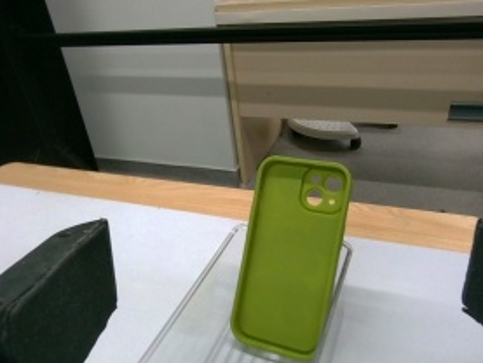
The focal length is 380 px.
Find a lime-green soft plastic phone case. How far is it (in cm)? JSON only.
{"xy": [304, 187], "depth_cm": 30.7}
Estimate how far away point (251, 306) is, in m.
0.309
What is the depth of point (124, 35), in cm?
116.9
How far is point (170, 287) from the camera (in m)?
0.374
